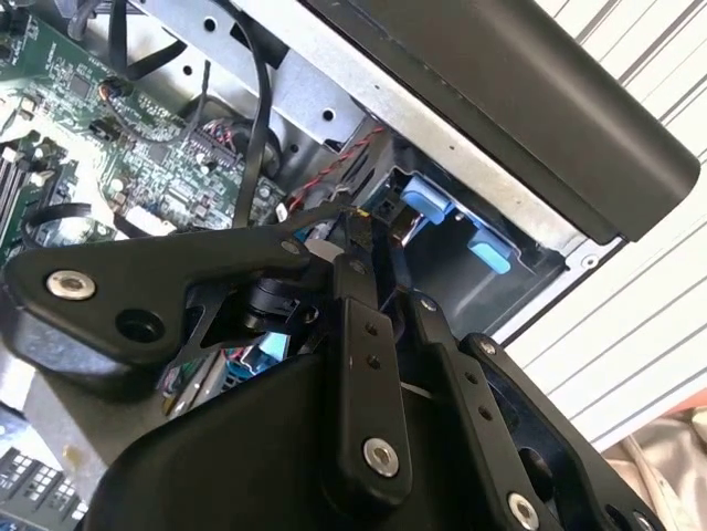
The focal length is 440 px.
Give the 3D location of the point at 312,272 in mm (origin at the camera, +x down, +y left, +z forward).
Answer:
(2, 10, 112)

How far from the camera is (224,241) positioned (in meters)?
0.097

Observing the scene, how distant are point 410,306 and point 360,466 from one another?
64mm

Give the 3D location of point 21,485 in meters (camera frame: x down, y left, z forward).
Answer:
(0.166, 0.249, 0.326)

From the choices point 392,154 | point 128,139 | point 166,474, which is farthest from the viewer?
point 128,139

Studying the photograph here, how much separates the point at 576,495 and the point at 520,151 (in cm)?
9.0

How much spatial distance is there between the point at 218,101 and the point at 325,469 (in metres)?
0.269

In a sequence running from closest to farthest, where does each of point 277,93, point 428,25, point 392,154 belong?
point 428,25, point 392,154, point 277,93

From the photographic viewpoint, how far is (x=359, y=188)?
0.597ft

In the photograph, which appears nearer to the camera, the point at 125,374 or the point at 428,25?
the point at 125,374

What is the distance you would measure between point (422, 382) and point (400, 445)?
0.032 m

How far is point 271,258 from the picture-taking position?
0.101 meters

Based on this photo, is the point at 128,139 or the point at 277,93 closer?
the point at 277,93

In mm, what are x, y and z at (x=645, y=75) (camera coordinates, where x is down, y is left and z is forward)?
(-118, -183, 270)

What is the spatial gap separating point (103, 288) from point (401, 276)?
0.286ft

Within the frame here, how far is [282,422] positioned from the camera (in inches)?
2.78

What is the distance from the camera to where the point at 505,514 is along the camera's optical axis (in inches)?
2.54

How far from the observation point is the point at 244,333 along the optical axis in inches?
4.10

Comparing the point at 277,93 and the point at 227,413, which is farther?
the point at 277,93

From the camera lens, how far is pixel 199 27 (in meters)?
0.182

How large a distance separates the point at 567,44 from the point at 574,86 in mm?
12

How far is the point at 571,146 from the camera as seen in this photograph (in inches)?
4.97

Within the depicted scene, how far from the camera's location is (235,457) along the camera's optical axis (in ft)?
0.203
